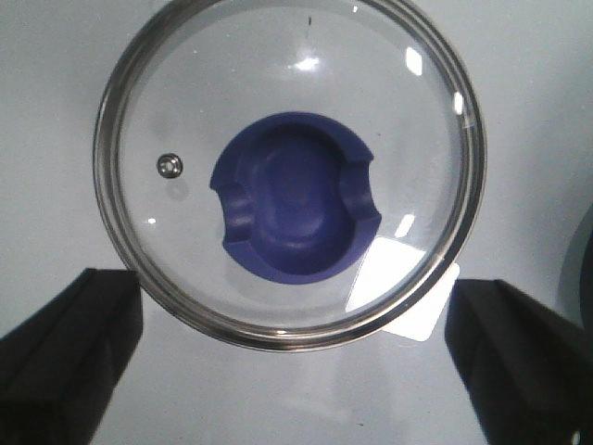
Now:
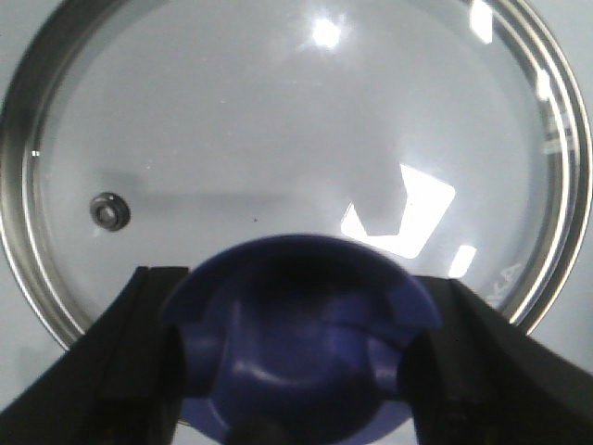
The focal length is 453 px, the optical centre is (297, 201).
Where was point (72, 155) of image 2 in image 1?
[144, 123]
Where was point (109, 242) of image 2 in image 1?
[165, 188]
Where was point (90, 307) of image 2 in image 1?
[149, 242]
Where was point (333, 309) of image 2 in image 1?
[318, 167]
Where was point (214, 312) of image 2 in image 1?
[246, 168]
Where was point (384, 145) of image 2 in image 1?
[350, 105]
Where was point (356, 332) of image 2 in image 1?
[334, 179]
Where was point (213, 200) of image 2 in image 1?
hidden
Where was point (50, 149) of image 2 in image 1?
[129, 120]
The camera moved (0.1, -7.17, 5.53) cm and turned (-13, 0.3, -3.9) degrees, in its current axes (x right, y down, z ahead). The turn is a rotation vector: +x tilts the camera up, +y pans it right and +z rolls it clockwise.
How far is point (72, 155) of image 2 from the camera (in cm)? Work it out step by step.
In image 1: (144, 123)
Lens distortion: small
Without the rotation = (144, 123) rotated by (13, -0.3, 3.9) degrees = (140, -1)
Shift in y = -1 − 155 = -156 px
Pixels from centre = -1 − 201 = -202 px
Depth = (focal length × move down − pixels from centre × move ahead) ÷ shift = (453 × (-7.17) − (-202) × 5.53) ÷ (-156) = (-3248.01 − (-1117.06)) ÷ (-156) = -2130.95 ÷ (-156) = 13.7 cm
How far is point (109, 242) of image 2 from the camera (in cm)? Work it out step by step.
In image 1: (165, 188)
Lens distortion: small
Without the rotation = (165, 188) rotated by (13, -0.3, 3.9) degrees = (163, 73)
Shift in y = 73 − 242 = -169 px
Pixels from centre = 73 − 201 = -128 px
Depth = (focal length × move down − pixels from centre × move ahead) ÷ shift = (453 × (-7.17) − (-128) × 5.53) ÷ (-169) = (-3248.01 − (-707.84)) ÷ (-169) = -2540.17 ÷ (-169) = 15.0 cm
